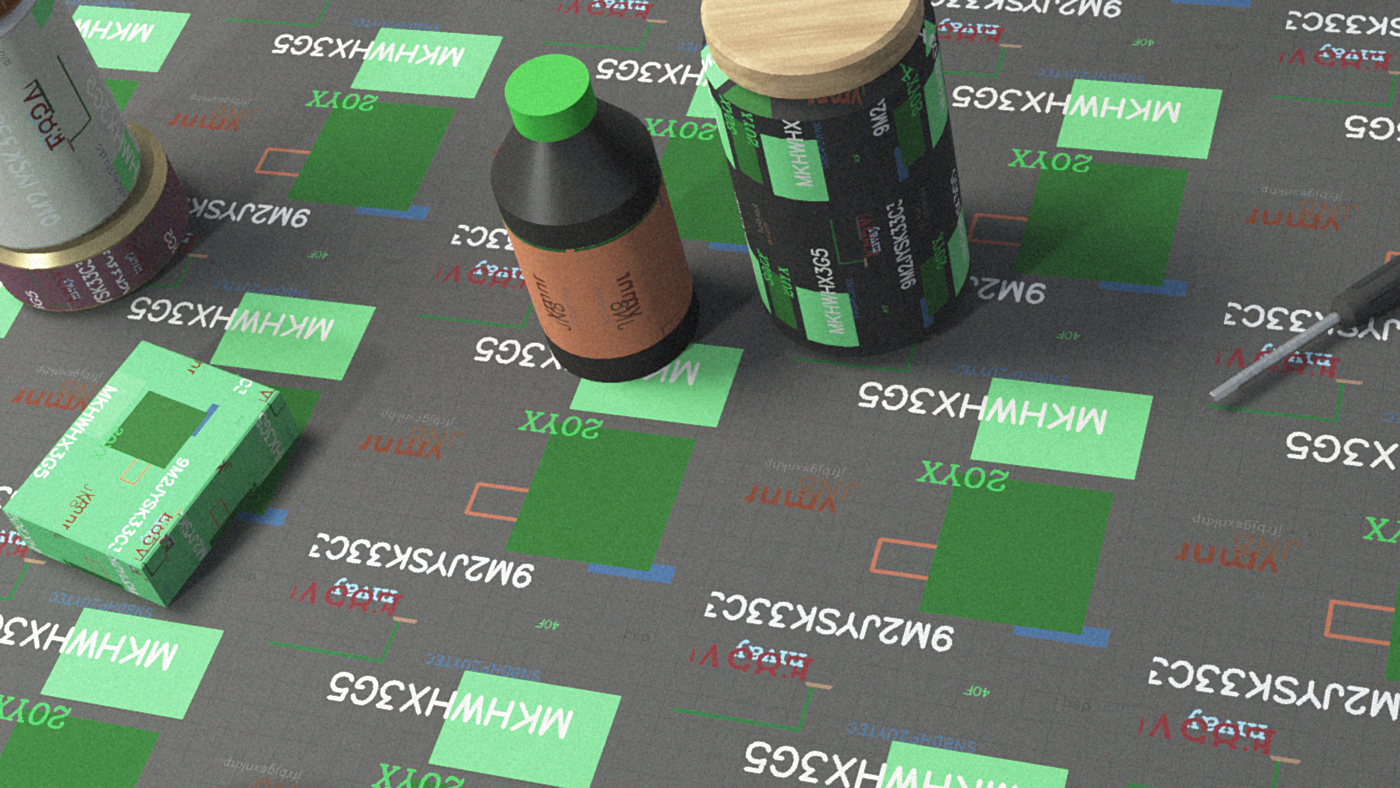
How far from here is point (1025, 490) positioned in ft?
2.809

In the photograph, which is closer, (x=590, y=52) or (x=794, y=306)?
(x=794, y=306)

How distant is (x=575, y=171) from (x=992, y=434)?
178 mm

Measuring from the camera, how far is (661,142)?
0.998 m

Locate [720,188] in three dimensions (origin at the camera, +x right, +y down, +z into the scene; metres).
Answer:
(0.008, -0.083, 0.975)

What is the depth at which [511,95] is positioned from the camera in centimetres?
84.1

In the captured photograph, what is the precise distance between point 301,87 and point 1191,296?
0.404m

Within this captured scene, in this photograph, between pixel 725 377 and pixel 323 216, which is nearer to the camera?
pixel 725 377

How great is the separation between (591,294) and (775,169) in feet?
0.305

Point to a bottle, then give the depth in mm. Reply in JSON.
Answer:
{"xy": [592, 226], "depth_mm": 855}

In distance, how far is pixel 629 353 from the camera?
2.982 feet

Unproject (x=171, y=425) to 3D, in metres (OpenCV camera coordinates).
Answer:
(-0.199, 0.012, 0.913)

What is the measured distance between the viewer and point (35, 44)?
2.979ft

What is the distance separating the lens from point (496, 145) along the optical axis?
3.329ft

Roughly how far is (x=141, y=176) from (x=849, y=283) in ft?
1.023

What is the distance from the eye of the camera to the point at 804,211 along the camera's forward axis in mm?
841

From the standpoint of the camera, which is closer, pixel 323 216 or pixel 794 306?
pixel 794 306

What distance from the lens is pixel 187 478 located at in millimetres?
895
